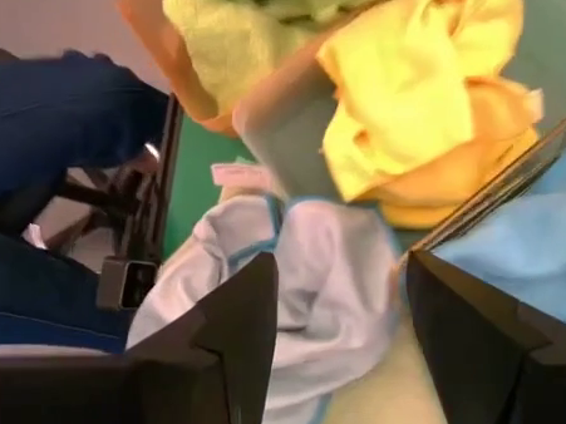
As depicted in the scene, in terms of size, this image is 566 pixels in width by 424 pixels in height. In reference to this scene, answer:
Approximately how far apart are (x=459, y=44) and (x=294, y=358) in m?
0.248

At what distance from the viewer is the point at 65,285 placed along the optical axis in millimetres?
776

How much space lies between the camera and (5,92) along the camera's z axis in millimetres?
648

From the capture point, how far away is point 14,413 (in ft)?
0.118

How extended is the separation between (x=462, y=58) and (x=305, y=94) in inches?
5.80

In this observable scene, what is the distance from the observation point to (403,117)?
0.272m

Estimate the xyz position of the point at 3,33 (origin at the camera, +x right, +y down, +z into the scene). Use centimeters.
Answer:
(-113.6, -72.9, 168.4)

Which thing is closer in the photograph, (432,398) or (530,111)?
(530,111)

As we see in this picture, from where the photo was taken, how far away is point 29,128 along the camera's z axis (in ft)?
2.125

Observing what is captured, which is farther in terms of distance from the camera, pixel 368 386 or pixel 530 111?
pixel 368 386

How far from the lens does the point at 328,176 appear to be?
376 millimetres

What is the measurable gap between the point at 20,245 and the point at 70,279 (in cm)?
10.5

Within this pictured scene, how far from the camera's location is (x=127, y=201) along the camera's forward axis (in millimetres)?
1201

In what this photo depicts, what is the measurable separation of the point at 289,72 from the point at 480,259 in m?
0.206

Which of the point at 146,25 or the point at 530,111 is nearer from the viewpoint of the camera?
the point at 530,111

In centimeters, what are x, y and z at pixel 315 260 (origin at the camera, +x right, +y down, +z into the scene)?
(2.4, 3.5, 29.5)

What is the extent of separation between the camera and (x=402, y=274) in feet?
0.927

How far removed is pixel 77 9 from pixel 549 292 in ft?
6.142

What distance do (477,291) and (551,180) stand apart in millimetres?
220

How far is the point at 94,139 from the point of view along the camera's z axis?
0.685 meters

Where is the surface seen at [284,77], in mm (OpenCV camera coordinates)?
(1, -112, 335)

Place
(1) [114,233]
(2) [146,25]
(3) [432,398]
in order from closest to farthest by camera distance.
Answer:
1. (3) [432,398]
2. (2) [146,25]
3. (1) [114,233]

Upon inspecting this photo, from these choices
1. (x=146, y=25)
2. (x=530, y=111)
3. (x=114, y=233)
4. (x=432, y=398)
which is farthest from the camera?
(x=114, y=233)
